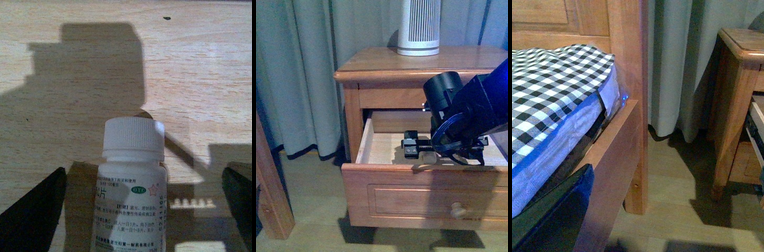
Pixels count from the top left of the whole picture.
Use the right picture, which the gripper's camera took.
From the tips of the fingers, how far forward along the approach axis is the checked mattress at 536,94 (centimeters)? around 13.4 cm
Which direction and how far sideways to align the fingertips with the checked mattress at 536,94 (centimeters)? left by 13.7 cm
